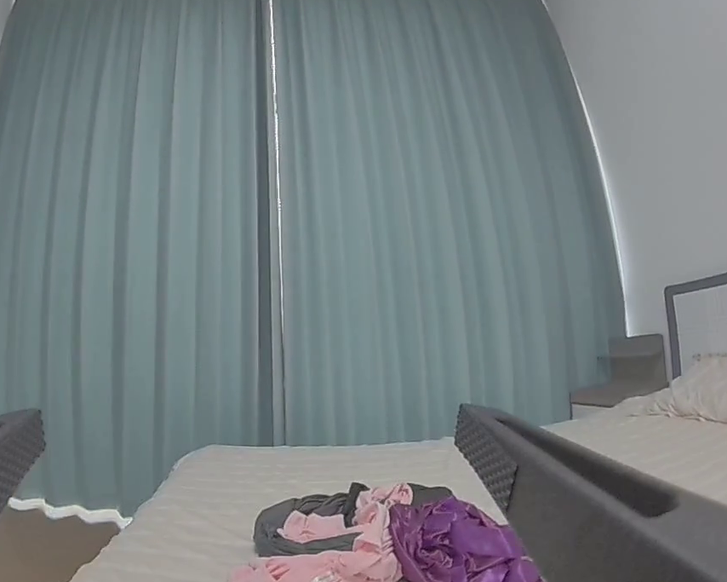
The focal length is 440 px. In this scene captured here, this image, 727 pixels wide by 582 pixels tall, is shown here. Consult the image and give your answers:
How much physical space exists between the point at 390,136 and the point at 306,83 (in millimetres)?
490

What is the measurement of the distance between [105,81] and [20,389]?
1581 mm

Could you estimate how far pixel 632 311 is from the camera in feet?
7.045

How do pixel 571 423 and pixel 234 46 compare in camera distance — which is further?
pixel 234 46

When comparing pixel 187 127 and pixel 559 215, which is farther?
pixel 559 215

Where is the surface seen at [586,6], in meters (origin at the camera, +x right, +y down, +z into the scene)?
(1.302, -1.437, 2.032)

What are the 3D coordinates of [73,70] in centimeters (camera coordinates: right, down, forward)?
(-147.8, -112.1, 175.9)

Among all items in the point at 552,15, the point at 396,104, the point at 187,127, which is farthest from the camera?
the point at 552,15

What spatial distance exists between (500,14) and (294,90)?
4.425ft

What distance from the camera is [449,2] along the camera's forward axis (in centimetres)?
223.0

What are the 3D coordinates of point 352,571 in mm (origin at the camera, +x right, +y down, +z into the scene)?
(1, 415, 624)

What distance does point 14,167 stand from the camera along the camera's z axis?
5.404ft

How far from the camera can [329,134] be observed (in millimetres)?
1980

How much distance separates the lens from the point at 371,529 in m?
0.653

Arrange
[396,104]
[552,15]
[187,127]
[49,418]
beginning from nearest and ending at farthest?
[49,418], [187,127], [396,104], [552,15]

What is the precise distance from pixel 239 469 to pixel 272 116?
1.510 metres

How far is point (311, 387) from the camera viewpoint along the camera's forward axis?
1.847m

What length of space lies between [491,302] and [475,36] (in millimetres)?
1439

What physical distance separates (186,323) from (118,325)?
11.91 inches

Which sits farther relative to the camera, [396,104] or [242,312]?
[396,104]

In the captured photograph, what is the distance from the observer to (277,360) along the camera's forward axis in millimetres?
1817

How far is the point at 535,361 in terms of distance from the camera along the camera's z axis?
2.059m

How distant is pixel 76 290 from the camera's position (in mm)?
1686
